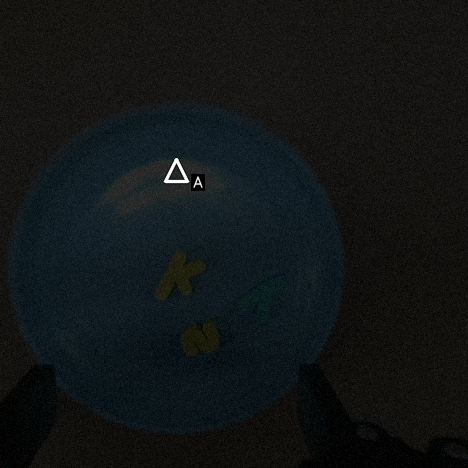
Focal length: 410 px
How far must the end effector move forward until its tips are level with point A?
10.3 cm.
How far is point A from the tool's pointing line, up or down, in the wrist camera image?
8.3 cm up.
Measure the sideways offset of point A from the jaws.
0.8 cm to the left.
